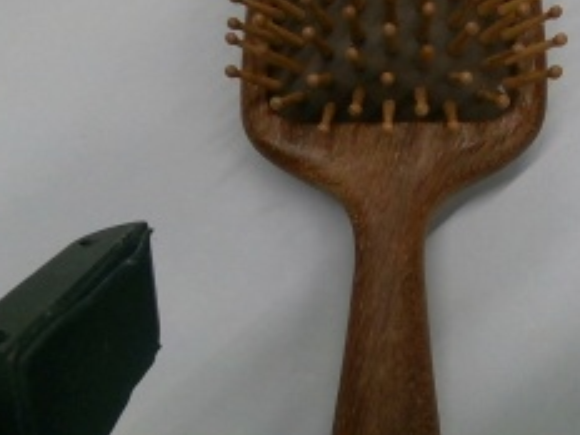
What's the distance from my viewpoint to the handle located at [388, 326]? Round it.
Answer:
~0.13 meters
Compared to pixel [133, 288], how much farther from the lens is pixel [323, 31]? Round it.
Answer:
~0.05 meters
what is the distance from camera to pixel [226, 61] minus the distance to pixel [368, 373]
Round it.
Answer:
~0.05 meters
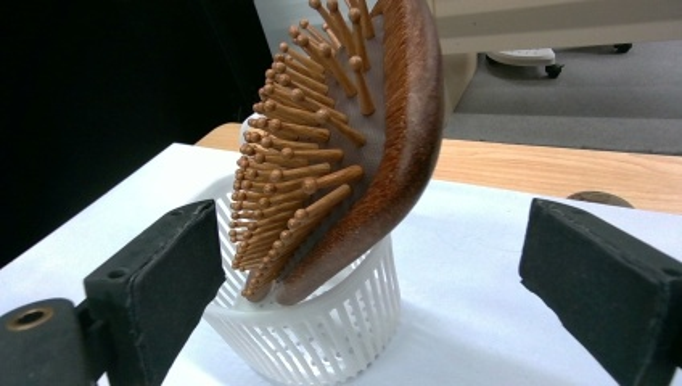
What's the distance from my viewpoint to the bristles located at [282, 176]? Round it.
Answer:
~0.08 meters
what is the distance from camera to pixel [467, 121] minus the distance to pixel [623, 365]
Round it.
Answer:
~1.43 meters
